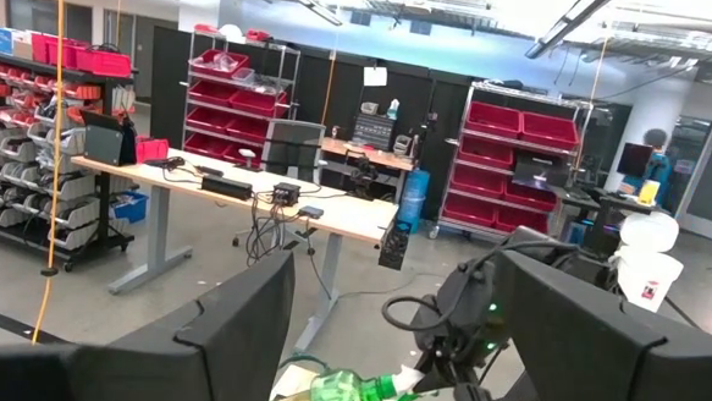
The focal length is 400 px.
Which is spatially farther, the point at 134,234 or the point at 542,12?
the point at 542,12

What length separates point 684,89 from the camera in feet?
15.741

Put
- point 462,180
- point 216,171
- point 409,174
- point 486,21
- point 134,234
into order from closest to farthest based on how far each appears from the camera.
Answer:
point 216,171 < point 134,234 < point 409,174 < point 462,180 < point 486,21

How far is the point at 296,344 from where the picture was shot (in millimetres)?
2222

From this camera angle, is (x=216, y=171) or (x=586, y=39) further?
(x=586, y=39)

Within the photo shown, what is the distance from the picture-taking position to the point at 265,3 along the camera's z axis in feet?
17.414

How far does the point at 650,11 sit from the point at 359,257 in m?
3.826

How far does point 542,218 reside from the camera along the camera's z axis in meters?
4.282

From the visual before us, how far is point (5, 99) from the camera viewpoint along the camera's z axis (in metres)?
2.595

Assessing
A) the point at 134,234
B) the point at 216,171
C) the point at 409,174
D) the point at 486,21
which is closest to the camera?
the point at 216,171

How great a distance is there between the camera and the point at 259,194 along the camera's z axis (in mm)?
2169

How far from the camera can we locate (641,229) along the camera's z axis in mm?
3252

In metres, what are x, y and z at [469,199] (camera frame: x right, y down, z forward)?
(1.282, -0.006, 4.444)

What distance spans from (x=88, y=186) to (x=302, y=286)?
60.77 inches

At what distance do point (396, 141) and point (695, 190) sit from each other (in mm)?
3996

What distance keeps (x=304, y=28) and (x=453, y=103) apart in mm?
2297

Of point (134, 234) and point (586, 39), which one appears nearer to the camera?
point (134, 234)

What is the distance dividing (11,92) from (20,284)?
121.8 centimetres

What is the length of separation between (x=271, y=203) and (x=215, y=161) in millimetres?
830

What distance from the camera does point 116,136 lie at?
2199 mm

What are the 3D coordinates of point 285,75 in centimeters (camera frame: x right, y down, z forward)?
(-90.0, -159.1, 504.3)

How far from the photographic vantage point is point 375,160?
420.4cm

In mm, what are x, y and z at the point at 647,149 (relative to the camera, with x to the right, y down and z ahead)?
(2469, -428, 3275)
